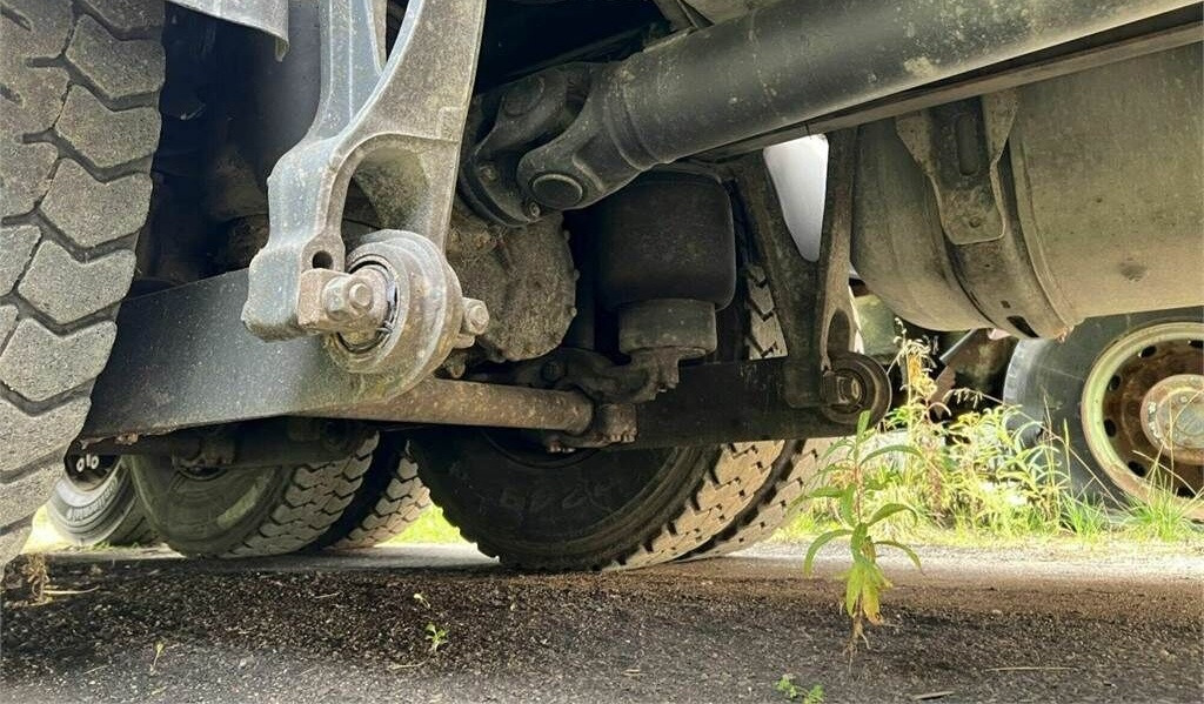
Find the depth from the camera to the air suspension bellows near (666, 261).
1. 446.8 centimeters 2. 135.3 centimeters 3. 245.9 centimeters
3
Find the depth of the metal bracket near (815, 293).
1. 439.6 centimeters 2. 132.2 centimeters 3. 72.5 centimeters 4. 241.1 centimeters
4
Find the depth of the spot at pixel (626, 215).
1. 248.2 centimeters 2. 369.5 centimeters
1
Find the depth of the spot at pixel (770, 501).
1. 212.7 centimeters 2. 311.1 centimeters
2
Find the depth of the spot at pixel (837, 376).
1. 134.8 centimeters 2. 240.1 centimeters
2
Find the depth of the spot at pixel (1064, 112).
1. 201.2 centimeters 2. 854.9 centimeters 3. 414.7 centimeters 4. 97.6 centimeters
1
